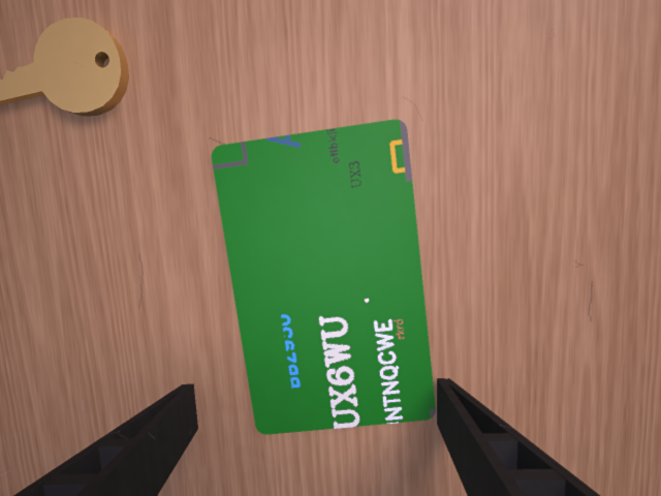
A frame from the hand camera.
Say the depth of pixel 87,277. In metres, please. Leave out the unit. 0.090
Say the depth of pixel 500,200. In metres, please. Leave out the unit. 0.082
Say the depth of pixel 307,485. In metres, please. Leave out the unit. 0.093
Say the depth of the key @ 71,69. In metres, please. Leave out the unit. 0.081
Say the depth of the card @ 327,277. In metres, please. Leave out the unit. 0.086
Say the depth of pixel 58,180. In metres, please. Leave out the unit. 0.087
